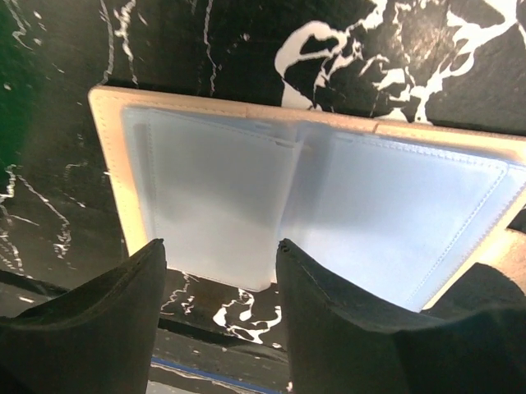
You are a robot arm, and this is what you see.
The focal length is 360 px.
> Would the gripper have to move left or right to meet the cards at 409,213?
Right.
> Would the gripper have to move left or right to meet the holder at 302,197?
Right.
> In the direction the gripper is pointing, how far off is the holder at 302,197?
Approx. 1.2 centimeters.
